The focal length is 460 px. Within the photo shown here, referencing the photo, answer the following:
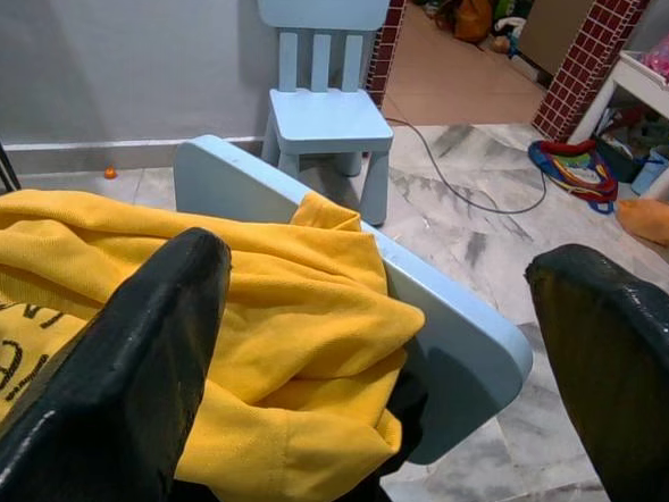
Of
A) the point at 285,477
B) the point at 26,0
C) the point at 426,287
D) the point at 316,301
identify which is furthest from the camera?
the point at 26,0

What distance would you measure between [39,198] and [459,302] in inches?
10.96

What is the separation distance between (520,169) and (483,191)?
0.773ft

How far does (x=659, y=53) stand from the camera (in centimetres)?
143.5

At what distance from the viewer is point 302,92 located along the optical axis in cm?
123.3

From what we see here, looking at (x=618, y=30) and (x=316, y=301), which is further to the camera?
(x=618, y=30)

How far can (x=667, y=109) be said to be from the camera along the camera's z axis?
54.91 inches

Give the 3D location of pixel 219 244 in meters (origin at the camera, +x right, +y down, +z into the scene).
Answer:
(-0.024, -0.001, 0.097)

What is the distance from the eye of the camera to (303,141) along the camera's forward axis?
1072 millimetres

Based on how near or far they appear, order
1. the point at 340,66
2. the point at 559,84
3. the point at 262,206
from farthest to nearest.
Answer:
the point at 559,84
the point at 340,66
the point at 262,206

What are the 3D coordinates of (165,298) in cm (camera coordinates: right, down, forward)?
(-2.6, 0.7, 7.0)

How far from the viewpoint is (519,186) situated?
1.538 m

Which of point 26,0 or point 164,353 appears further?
point 26,0

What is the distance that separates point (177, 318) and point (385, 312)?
20.0cm

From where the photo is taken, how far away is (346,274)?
31.1 cm

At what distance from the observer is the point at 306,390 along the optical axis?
254 mm

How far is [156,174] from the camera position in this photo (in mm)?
1328

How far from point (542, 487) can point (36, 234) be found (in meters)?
0.972

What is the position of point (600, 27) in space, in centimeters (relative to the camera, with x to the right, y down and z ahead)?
(89.3, -75.0, 152.4)

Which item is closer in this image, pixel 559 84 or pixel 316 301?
pixel 316 301

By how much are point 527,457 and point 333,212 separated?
818 millimetres

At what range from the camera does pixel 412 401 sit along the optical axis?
0.285m

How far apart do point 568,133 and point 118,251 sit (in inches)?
72.17
